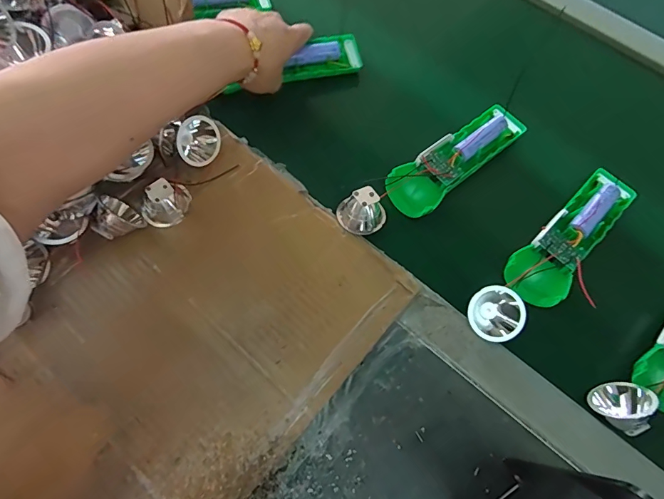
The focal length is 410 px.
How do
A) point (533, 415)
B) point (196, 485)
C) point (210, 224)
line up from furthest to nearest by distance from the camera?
point (210, 224)
point (533, 415)
point (196, 485)

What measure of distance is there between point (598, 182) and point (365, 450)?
0.314m

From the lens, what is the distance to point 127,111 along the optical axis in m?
0.241

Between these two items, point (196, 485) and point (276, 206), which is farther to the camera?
point (276, 206)

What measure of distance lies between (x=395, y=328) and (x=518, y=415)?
113mm

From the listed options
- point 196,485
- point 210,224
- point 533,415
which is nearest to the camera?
point 196,485

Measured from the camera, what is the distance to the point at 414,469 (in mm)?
300

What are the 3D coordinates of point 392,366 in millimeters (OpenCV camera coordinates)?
(48, 93, 326)

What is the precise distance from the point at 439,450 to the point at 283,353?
13.8 cm

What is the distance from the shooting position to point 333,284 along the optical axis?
0.350 metres

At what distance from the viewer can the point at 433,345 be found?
0.332m

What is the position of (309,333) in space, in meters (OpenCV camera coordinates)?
(-0.018, 0.068, 0.333)

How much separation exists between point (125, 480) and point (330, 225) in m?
0.242

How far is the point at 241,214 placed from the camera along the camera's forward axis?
0.365 m

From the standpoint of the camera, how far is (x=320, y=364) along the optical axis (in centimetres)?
32.1

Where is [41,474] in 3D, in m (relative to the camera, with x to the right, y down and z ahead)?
(-0.195, 0.151, 0.275)

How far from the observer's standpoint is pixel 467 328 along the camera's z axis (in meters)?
0.337

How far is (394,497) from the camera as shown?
0.959 feet

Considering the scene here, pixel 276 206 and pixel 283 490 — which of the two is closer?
pixel 283 490

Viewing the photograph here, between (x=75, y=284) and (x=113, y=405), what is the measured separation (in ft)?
0.339

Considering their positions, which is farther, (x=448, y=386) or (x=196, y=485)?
(x=448, y=386)

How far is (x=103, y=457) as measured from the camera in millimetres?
286

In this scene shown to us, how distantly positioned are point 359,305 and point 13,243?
234 millimetres
